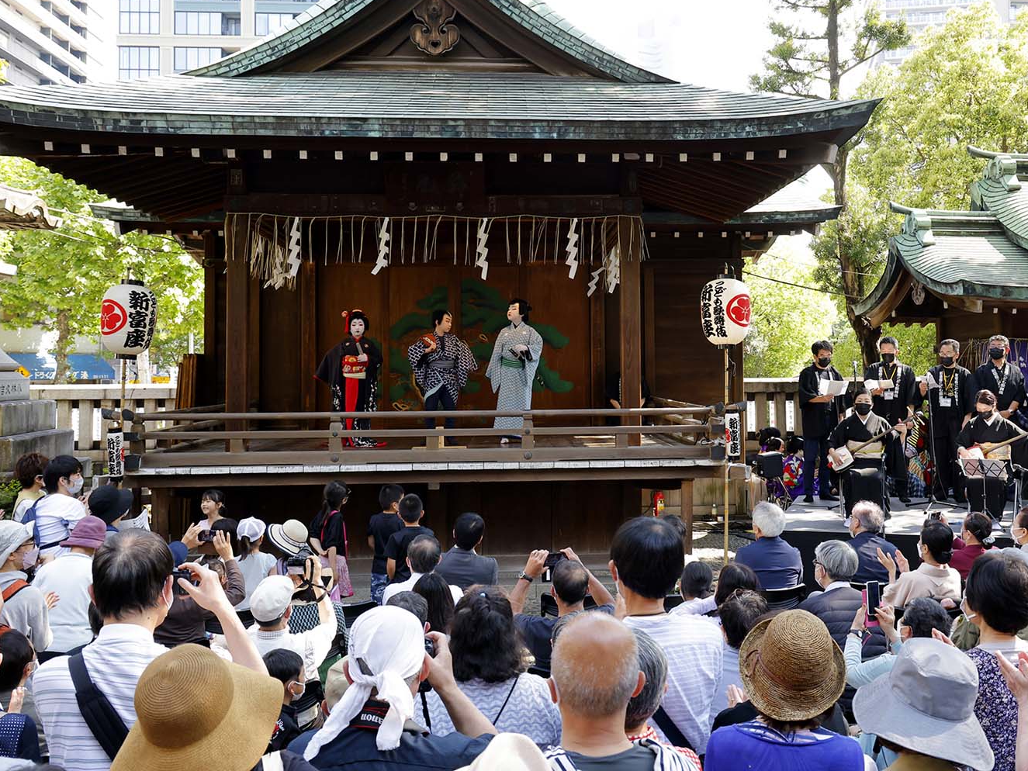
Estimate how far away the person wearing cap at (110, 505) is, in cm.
608.2
